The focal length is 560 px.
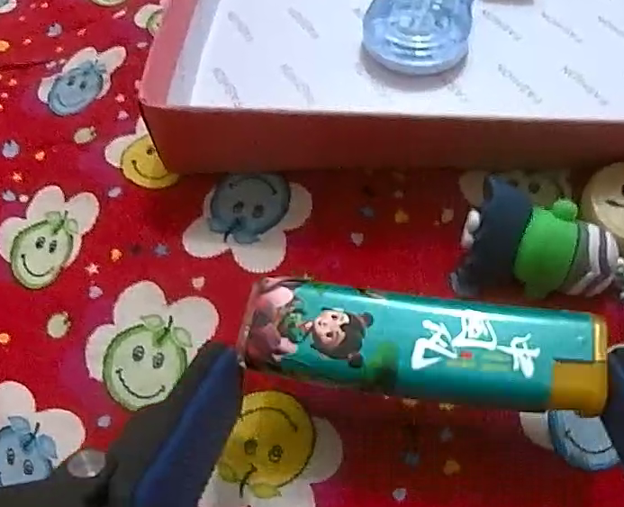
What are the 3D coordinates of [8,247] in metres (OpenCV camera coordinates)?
(-0.108, 0.000, 0.173)

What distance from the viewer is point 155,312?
0.16 metres

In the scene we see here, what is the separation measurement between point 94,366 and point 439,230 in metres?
0.11

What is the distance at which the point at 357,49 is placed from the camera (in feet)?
0.66

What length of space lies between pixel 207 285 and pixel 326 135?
0.06 m

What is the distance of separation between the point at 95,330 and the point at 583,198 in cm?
15.4

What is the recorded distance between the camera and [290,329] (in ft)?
0.38

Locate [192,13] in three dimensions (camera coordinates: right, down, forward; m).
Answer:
(-0.049, -0.090, 0.196)

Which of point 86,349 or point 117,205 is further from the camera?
point 117,205

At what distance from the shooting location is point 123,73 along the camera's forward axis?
208mm

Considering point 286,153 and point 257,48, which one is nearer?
point 286,153

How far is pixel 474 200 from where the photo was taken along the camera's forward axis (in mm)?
165

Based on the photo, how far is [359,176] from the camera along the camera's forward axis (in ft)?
0.57

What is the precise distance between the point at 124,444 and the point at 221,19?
0.608 ft

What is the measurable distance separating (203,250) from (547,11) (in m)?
0.17

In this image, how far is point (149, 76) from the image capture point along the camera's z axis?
158 millimetres

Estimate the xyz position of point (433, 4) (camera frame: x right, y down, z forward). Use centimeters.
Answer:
(4.5, -9.8, 19.7)

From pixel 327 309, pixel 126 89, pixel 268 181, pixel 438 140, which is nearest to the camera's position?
pixel 327 309

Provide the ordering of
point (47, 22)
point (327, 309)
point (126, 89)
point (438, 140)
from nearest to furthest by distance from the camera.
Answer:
point (327, 309) → point (438, 140) → point (126, 89) → point (47, 22)

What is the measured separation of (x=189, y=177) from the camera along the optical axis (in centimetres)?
18.1

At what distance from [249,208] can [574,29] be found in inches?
6.01

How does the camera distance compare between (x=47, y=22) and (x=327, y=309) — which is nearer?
(x=327, y=309)

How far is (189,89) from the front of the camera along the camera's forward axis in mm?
193
